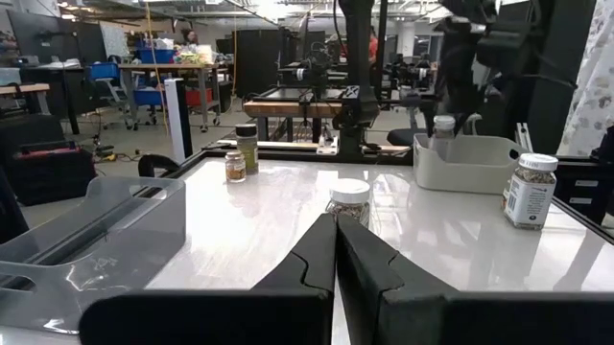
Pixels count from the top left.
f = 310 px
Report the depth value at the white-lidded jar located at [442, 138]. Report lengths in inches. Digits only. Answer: 23.0
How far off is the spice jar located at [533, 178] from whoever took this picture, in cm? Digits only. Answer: 44.8
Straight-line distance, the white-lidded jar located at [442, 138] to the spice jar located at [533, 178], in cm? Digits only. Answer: 17.3
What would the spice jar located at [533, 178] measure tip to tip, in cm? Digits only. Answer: 11.4
